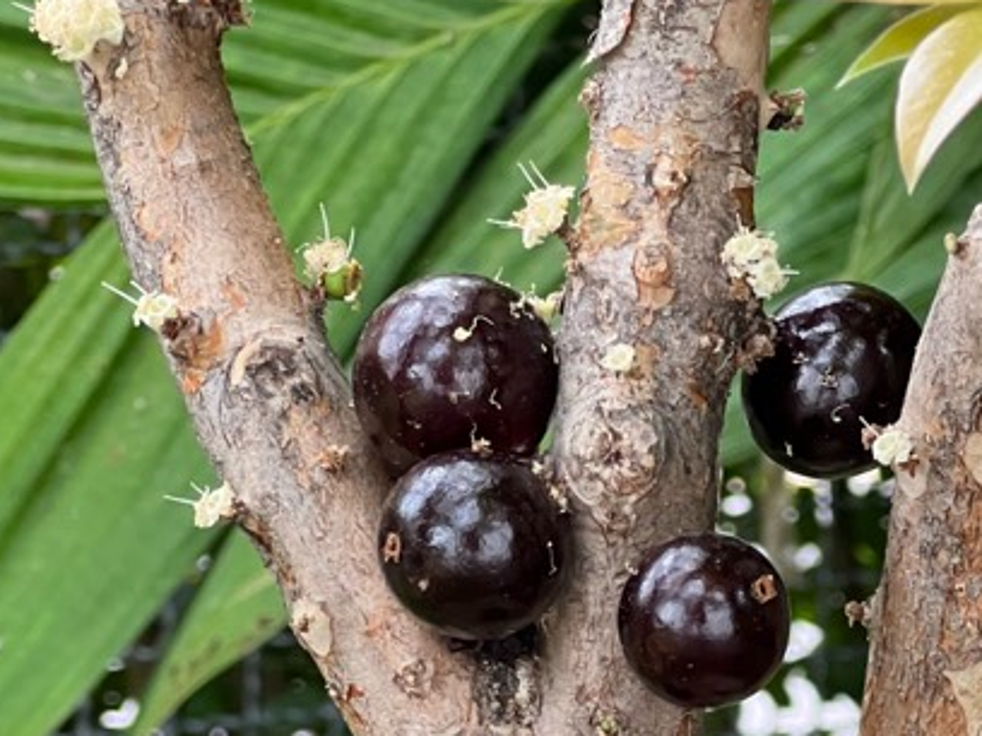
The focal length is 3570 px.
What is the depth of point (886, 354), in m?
0.529
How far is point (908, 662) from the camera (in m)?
0.527
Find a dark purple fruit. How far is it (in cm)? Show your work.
Location: (453, 371)
Opposite edges: (355, 388), (554, 354)
Apparent size = √((554 − 355)² + (388 − 354)²) = 202 px
Real size ≈ 2.9 cm
Depth = focal length × real size / apparent size = 3570 × 2.9 / 202 = 51.3 cm
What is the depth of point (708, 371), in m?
0.521
